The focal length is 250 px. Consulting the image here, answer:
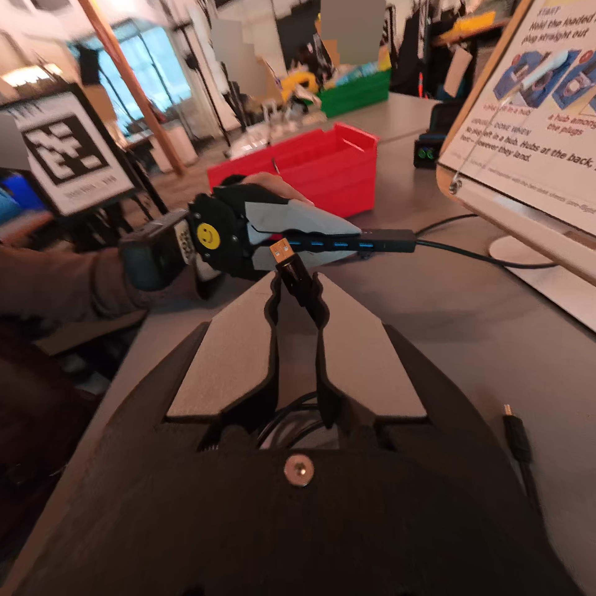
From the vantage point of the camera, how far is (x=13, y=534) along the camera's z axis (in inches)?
10.44

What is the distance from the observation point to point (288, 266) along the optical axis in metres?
0.148

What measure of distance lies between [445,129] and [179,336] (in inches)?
22.10

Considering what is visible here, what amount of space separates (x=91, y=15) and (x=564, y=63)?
5935 millimetres

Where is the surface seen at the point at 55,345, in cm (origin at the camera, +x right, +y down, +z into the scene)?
(-48.3, 9.6, 49.9)

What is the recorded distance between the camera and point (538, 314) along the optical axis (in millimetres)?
213

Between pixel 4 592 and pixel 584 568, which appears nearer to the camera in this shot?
pixel 584 568

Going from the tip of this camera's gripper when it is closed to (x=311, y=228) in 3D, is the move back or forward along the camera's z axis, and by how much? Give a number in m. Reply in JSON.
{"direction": "forward", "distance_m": 0.057}

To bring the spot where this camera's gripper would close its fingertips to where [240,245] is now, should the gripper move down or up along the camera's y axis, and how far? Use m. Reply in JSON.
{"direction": "up", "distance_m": 0.036}

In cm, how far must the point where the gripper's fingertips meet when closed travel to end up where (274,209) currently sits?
8.8

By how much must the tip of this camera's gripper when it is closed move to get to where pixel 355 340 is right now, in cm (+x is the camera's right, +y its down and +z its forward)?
(2.0, 2.9, -6.6)

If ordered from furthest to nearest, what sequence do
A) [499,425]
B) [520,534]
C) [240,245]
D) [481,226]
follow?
[481,226] > [240,245] > [499,425] > [520,534]

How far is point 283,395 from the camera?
22.3 centimetres

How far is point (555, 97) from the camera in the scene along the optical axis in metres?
0.170

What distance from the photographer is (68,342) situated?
0.492m

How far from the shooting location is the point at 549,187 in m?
0.164

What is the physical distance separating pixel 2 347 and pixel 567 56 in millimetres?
637

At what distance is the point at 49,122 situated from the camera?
0.668 m

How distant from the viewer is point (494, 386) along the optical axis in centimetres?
18.4

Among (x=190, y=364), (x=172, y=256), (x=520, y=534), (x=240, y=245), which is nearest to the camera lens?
(x=520, y=534)

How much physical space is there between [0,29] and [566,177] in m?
6.751

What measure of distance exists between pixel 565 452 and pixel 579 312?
117 millimetres

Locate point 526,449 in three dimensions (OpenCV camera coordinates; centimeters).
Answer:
(13.5, 8.9, 14.8)

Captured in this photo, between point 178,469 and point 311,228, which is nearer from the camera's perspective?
point 178,469

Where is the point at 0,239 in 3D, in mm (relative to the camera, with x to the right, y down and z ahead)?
(-1353, -266, 1138)

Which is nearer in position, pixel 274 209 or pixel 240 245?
pixel 274 209

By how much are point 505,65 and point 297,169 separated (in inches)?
8.70
